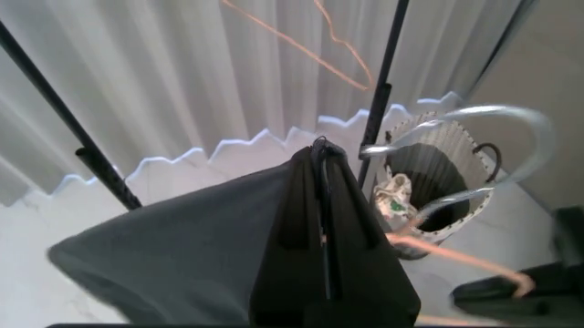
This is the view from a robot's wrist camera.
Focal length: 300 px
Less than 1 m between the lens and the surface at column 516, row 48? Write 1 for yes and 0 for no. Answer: 0
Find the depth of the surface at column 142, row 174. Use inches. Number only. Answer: 59.1
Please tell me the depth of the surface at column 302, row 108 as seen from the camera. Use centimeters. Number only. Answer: 153.8
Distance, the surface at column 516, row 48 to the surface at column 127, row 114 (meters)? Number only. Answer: 1.756
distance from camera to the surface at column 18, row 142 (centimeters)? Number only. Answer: 122.4
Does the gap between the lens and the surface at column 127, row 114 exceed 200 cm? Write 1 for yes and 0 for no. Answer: 0
